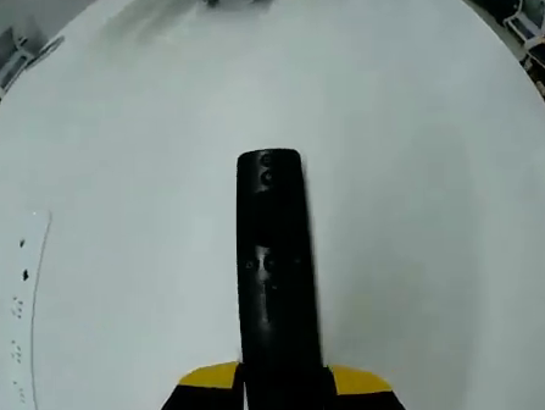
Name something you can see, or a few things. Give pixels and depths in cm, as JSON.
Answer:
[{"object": "white desk", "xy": [457, 204], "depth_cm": 14.6}, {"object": "remote", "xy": [274, 277], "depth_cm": 11.8}]

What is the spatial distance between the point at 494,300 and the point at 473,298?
0.072ft

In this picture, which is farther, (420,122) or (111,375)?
(420,122)

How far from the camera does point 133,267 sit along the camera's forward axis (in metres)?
0.14

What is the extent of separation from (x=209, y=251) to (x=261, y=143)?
7.9 centimetres

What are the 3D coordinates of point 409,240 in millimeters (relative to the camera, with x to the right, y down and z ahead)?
(83, 20, 140)

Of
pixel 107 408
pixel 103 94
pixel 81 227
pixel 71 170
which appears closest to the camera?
pixel 107 408

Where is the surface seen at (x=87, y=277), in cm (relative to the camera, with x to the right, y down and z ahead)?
(-13.4, 4.7, 14.5)

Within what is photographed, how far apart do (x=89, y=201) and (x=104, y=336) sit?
4.02 inches

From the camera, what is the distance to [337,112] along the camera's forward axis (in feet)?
0.59

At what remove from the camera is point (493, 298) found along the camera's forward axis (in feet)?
0.39

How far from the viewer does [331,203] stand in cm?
15.2

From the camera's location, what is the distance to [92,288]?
0.464 feet

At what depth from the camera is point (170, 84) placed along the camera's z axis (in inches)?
8.15

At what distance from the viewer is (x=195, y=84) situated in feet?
0.67

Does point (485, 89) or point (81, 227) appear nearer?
point (81, 227)

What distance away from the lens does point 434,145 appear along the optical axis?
165 millimetres

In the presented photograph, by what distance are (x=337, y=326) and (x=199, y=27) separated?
333 mm
